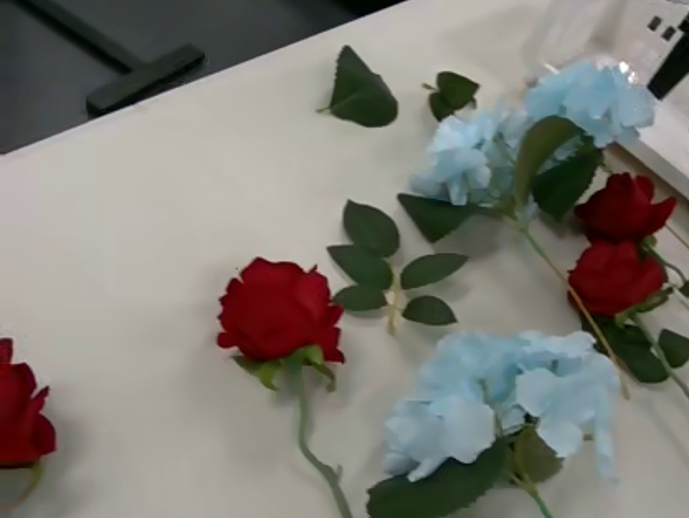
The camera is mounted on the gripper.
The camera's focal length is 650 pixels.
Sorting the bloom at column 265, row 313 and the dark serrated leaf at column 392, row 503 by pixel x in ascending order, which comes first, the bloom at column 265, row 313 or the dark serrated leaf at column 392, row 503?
The bloom
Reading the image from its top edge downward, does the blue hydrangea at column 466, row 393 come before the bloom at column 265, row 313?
No
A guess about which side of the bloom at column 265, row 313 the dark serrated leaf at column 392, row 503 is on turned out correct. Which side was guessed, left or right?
Right
